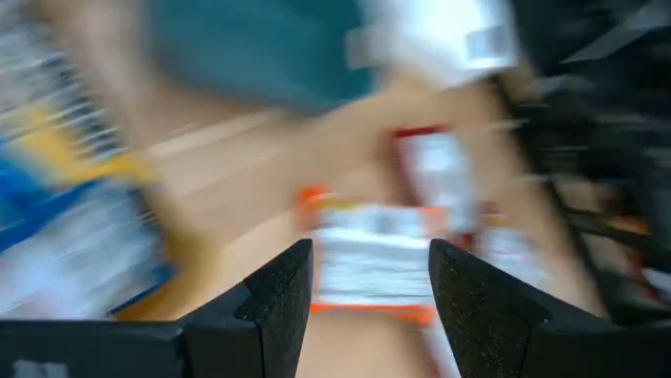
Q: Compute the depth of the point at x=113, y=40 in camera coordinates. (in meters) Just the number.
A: 0.264
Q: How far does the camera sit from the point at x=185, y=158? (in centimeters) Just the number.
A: 27.3
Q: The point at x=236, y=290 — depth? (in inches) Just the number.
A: 2.8
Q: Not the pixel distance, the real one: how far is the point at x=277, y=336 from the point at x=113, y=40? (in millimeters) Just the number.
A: 296
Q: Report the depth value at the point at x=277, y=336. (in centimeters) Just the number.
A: 6.8
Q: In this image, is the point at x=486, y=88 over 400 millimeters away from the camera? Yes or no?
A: Yes
